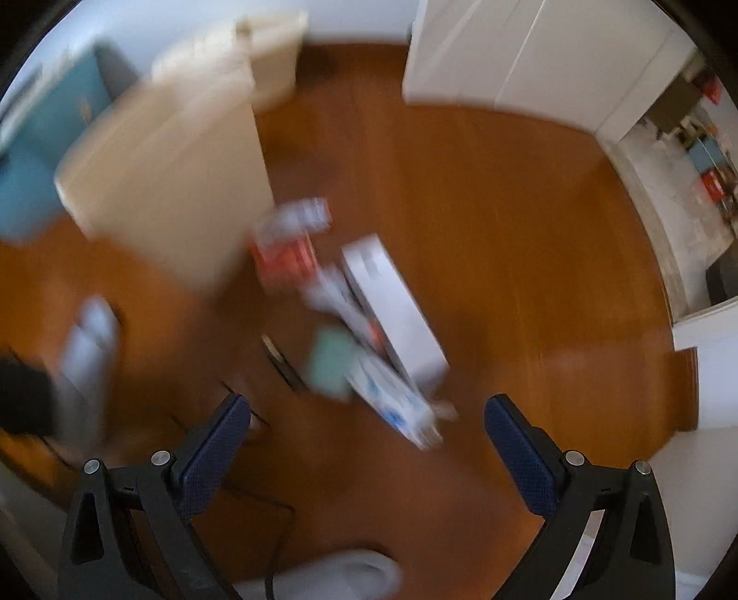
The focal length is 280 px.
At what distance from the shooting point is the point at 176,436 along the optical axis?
32.1cm

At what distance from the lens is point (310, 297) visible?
38.5 cm

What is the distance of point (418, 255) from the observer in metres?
0.401

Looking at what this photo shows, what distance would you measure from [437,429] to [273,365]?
229 mm

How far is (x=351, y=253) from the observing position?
0.392m

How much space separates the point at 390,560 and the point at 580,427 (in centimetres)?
35.4

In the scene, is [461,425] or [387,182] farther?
[387,182]

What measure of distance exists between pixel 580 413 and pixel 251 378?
0.506 m

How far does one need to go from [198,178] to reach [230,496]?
0.391 meters

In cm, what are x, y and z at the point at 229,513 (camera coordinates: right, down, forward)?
(-19.1, 27.5, 29.8)

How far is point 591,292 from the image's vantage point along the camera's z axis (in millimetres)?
402

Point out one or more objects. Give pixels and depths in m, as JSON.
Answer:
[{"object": "red packet", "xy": [288, 259], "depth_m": 0.395}, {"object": "cream bin", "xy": [171, 185], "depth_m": 0.184}, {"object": "white box", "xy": [392, 305], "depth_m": 0.369}]

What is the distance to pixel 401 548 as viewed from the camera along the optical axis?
0.295 m

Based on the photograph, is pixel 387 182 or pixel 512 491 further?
pixel 387 182

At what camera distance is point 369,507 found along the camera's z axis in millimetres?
315

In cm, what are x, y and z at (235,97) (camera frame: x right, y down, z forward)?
(-12.3, -20.8, 18.8)

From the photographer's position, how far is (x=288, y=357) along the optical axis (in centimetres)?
36.2
